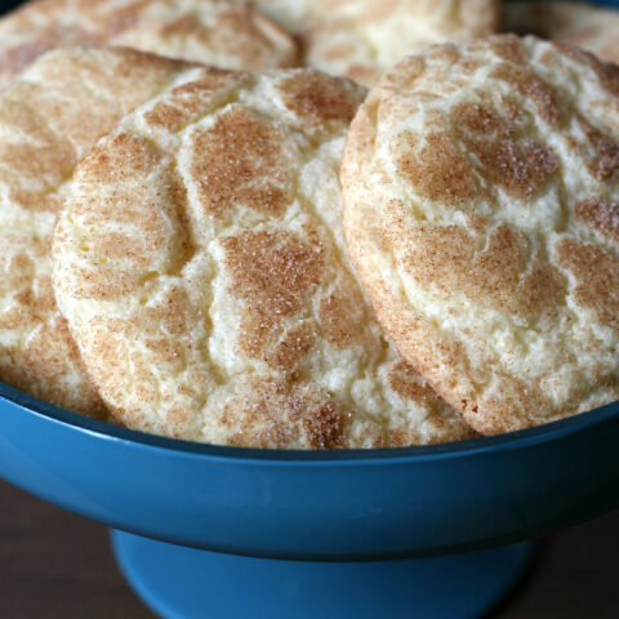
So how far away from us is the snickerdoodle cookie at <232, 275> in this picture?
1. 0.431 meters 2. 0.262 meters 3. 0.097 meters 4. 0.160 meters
2
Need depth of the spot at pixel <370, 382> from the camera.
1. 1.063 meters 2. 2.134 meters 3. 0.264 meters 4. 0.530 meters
3
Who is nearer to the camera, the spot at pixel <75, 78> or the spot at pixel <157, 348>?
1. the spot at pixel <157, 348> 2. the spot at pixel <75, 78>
1
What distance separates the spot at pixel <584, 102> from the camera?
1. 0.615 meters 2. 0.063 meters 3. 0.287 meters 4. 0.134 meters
3
